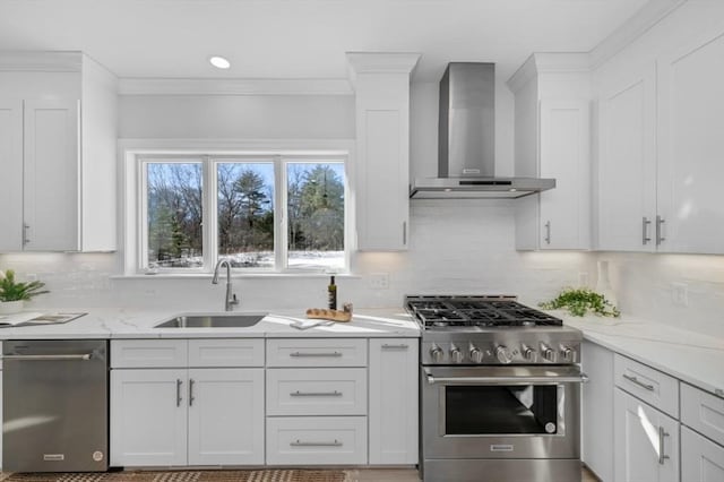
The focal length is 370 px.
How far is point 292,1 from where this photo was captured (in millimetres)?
1940

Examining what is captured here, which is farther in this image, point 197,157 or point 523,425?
point 197,157

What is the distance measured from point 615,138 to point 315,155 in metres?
2.09

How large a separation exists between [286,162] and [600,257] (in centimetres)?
258

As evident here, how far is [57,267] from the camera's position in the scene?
2.85 meters

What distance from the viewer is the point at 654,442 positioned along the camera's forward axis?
5.42 feet

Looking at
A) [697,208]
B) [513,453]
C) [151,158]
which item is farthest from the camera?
[151,158]

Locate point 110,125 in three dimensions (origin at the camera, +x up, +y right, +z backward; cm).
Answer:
(88, -190, -279)

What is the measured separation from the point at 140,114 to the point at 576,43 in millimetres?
3175

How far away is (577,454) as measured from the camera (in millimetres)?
2109

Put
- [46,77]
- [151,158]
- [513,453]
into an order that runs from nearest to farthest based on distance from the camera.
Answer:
[513,453], [46,77], [151,158]

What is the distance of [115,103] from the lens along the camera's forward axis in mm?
2844

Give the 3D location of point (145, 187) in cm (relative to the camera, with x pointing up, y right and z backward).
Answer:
(44, -178, -303)

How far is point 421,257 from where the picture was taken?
2912 millimetres

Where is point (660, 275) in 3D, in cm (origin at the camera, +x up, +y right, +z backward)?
(-22, 187, -232)

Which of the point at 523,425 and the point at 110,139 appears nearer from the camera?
the point at 523,425

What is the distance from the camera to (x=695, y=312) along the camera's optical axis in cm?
208

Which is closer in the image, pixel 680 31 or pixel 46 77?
pixel 680 31

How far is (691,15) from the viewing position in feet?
5.88

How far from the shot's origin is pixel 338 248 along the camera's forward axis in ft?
10.0

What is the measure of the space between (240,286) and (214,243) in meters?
0.45

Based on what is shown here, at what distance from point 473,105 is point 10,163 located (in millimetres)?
3186

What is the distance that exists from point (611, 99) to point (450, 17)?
3.88 feet
